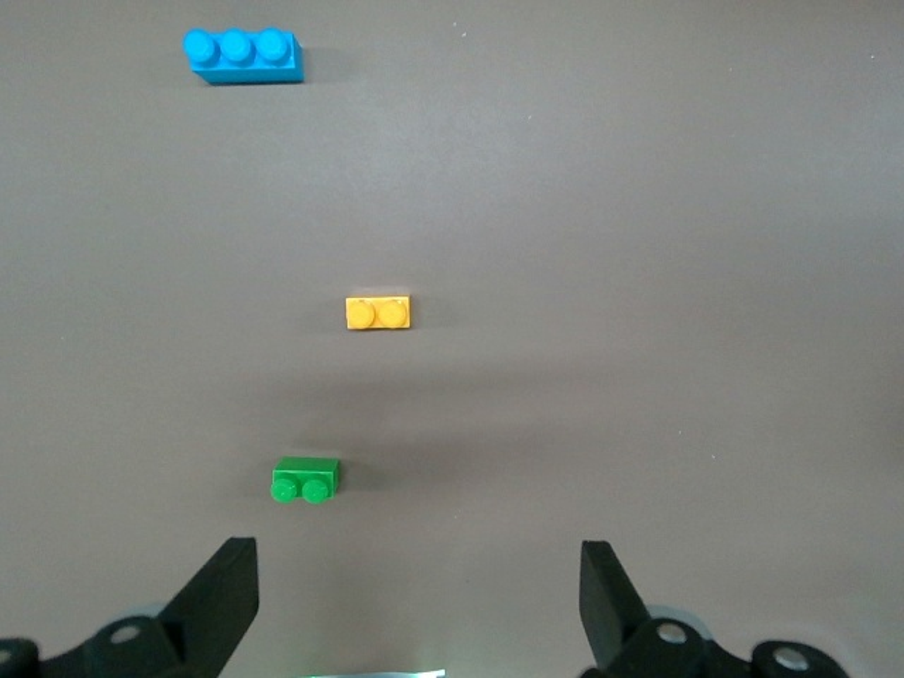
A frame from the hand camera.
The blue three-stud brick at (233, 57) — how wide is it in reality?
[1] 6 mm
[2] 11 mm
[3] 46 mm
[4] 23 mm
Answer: [3]
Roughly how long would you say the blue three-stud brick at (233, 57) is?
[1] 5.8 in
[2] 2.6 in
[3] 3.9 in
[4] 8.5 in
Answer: [3]
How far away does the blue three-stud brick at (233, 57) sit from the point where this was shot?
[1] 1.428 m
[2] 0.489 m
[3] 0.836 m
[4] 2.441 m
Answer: [2]
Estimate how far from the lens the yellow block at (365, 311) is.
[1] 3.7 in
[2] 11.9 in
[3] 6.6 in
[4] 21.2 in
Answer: [4]
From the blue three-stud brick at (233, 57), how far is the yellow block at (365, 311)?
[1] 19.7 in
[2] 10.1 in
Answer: [2]
